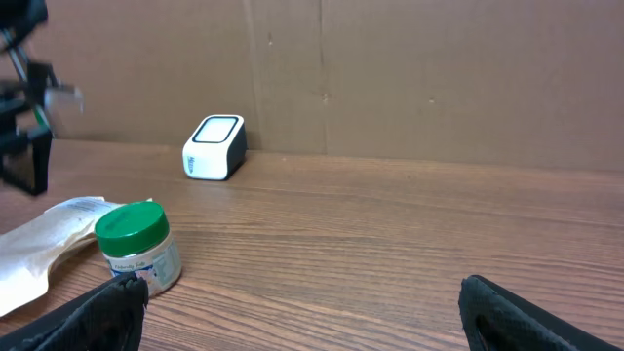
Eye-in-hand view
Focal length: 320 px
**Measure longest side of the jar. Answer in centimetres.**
Approx. 10.0 cm

